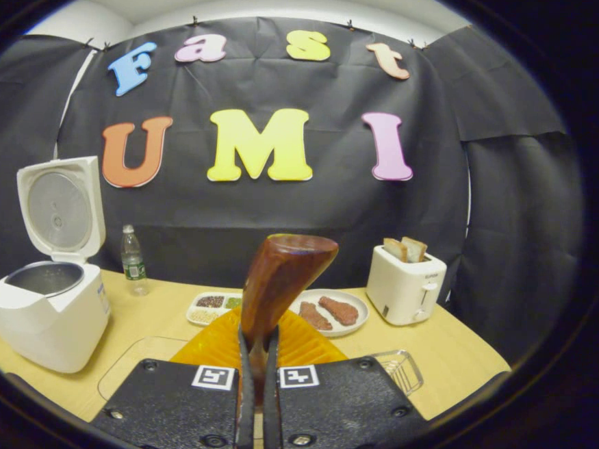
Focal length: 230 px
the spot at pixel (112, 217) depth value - 21.8 in
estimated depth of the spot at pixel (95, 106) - 17.5 in
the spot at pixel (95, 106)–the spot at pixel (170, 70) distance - 14.2 in
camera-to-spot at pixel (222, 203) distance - 27.0 in
